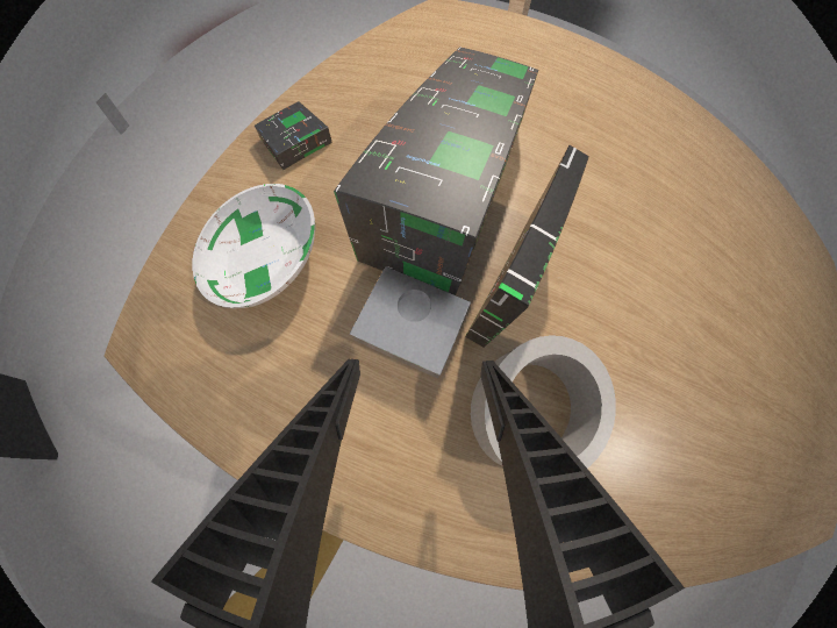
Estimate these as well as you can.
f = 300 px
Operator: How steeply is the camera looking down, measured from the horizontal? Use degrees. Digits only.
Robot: 72
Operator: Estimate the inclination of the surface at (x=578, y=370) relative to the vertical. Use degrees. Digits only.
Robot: 1
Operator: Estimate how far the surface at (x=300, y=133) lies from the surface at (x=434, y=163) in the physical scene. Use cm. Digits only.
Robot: 21.0
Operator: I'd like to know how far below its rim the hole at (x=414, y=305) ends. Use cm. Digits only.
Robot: 0.8
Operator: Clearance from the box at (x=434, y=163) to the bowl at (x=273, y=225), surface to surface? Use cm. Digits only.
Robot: 3.3
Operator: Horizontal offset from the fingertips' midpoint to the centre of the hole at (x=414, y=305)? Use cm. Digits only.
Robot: 5.6
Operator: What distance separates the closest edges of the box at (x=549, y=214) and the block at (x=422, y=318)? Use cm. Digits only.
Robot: 0.7
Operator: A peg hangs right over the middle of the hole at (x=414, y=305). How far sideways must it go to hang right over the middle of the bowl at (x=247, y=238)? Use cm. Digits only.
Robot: 15.9
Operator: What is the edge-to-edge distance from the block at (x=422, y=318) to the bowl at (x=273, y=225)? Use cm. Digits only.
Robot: 6.1
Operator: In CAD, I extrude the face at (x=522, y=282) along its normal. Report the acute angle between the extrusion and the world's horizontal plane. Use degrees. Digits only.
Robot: 90
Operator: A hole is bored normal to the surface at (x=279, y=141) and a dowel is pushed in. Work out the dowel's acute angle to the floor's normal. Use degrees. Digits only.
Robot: 0
